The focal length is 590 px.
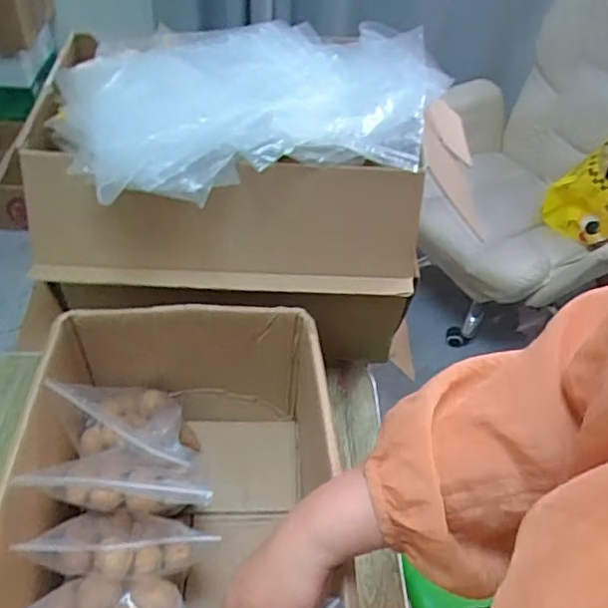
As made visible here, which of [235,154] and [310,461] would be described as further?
[310,461]

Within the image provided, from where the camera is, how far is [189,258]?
0.619 meters

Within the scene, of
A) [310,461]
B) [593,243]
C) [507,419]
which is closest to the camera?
[507,419]

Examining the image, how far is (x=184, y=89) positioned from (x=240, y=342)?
0.255 m

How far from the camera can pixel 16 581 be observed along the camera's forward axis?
47.3cm

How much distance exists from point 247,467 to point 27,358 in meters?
0.314

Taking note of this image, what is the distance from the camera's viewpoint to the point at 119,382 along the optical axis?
2.101ft

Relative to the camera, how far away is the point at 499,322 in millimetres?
2136

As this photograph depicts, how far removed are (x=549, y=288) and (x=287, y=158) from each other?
113.0cm

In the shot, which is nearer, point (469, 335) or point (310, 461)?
point (310, 461)

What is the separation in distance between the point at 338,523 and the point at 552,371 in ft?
0.535

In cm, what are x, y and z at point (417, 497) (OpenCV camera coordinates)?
(6.7, 11.5, 35.1)

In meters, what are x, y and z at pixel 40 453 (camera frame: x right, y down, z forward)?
(-0.219, 0.124, 0.491)

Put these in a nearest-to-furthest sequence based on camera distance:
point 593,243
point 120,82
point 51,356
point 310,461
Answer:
point 51,356, point 120,82, point 310,461, point 593,243

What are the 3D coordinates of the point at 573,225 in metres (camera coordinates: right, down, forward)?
(0.689, -0.200, 1.510)

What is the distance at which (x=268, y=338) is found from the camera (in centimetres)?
60.0

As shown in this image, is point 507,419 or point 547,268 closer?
point 507,419

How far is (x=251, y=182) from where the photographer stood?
0.539 metres

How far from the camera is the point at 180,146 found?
0.531 metres

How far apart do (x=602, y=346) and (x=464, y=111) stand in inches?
60.69

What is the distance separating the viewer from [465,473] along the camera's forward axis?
1.202 feet

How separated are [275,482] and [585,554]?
454mm

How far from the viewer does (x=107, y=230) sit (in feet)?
1.960
